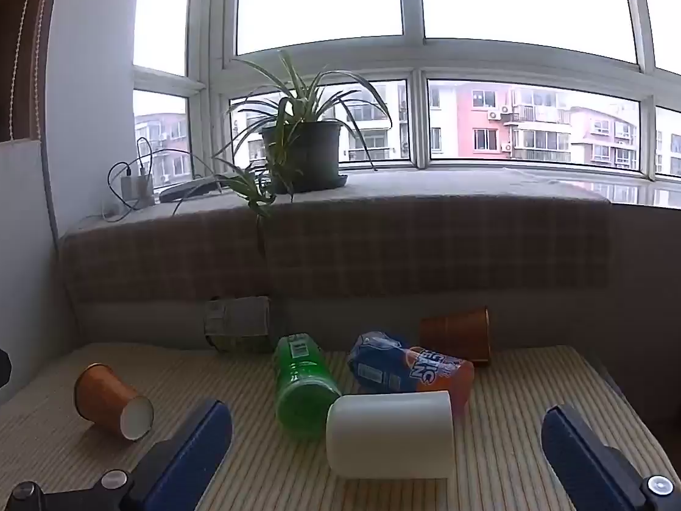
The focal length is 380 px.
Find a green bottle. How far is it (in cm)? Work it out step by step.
Position in the image: (307, 390)
Endpoints: (276, 387), (337, 385)
Size in the image = sqrt((337 - 276)**2 + (387 - 385)**2) = 61 px
True size ~ 5.6 cm
Distance from the camera = focal length * true size / size in the image = 380 * 5.6 / 61 = 34.9 cm
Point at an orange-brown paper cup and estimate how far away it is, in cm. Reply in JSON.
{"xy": [105, 401], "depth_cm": 29.8}
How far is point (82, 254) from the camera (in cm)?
51.0
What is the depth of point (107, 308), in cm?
54.8
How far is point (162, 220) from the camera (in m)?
0.493
